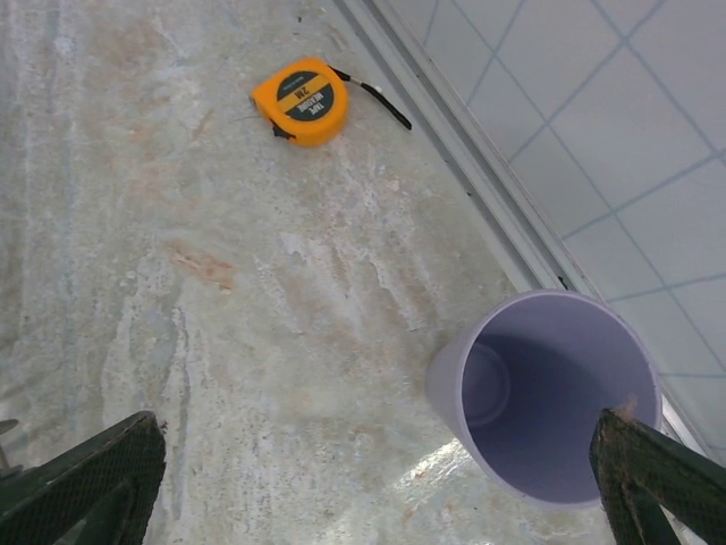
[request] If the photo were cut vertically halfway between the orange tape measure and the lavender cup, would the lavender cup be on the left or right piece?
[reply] right
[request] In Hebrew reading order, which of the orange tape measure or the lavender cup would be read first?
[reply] the lavender cup
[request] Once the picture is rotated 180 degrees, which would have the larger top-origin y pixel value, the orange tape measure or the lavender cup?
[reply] the orange tape measure
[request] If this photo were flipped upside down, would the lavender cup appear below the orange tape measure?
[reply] no
